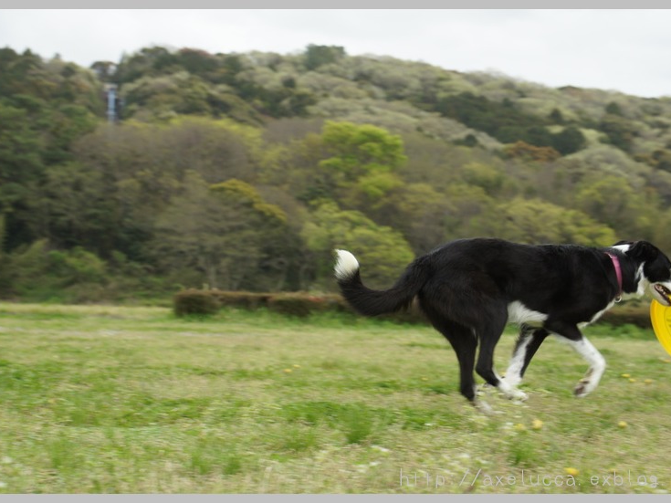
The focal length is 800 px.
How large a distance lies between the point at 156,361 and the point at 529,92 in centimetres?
6065

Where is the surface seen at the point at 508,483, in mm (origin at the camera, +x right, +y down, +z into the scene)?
(1045, 1405, 4857)

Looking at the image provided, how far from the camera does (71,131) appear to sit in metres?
35.1

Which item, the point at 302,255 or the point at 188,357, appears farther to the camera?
the point at 302,255

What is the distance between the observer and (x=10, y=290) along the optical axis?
28613mm

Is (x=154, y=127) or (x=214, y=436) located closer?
(x=214, y=436)

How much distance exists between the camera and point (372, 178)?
106ft

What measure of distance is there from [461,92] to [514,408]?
5542 cm

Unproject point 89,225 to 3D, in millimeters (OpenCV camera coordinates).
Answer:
(-9830, -1060, 32325)

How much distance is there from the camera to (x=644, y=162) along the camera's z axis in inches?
1760

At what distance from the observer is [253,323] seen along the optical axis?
1781cm

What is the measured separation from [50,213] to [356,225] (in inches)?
478

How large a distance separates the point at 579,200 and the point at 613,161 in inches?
505

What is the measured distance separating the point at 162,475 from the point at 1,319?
46.3ft

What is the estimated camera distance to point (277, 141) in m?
38.4

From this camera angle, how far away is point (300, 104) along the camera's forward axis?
52192 mm

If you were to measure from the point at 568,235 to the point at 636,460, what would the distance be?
81.0 ft

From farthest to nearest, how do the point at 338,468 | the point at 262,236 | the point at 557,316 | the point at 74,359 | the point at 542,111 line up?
1. the point at 542,111
2. the point at 262,236
3. the point at 74,359
4. the point at 557,316
5. the point at 338,468

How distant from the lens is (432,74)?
6902 centimetres

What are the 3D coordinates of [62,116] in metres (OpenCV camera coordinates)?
(-12.39, -6.13, 36.67)

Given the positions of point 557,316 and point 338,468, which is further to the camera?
point 557,316

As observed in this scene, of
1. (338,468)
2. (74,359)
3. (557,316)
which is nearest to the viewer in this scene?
(338,468)

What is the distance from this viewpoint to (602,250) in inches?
294
